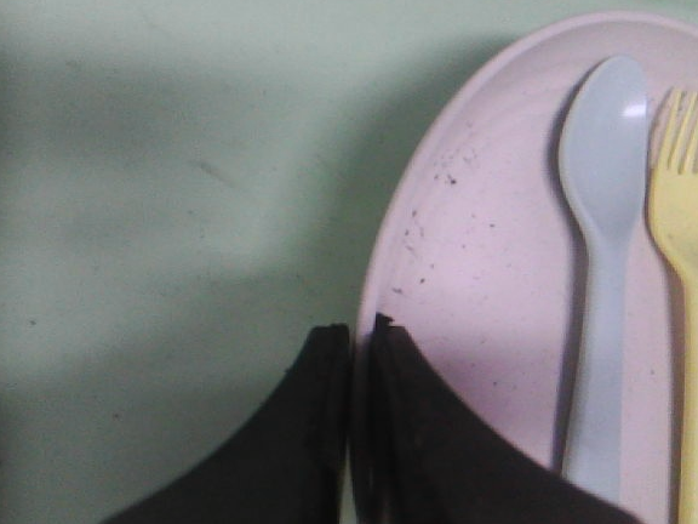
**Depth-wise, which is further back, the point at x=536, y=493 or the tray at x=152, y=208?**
The tray at x=152, y=208

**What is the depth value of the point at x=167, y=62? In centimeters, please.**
15 centimeters

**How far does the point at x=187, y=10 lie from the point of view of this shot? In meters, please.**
0.16 meters

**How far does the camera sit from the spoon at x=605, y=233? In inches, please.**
7 inches

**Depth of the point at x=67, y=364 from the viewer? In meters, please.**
0.14 meters

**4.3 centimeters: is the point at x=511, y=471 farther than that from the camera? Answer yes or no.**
Yes

